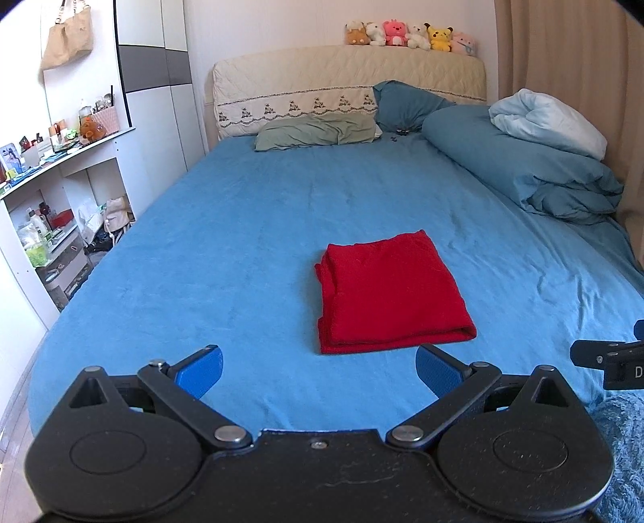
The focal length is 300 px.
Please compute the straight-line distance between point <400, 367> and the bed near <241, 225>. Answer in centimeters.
Somewhere around 53.3 cm.

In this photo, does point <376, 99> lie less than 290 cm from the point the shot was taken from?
yes

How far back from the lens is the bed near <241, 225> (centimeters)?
Close to 72.9 cm.

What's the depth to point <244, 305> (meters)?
The camera is 0.489 m from point <244, 305>.

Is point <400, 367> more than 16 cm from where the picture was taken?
yes

